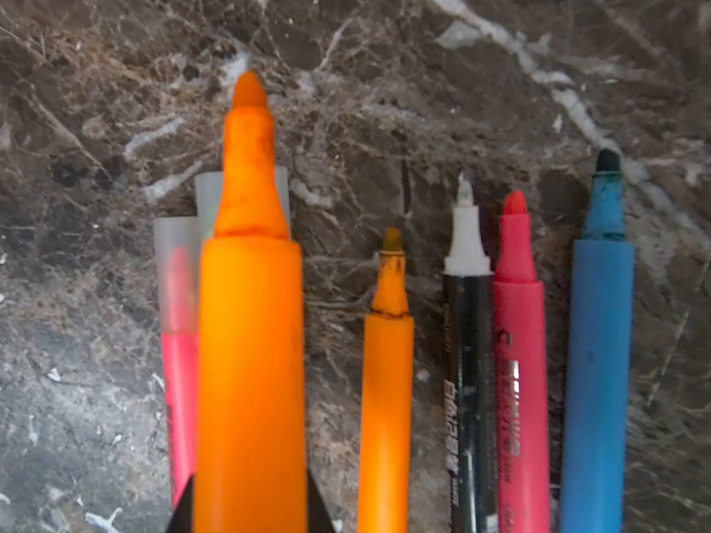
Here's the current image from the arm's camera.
Please tell me the depth of pixel 77,192 as seen from the camera. Measure in centimetres. Number only.
14.2

With pixel 244,182 as zero, what's the depth of pixel 122,106 in centimetres? Number only.
7.6

In terms of distance to the camera, which is greater: pixel 651,247 or pixel 144,177?
pixel 651,247

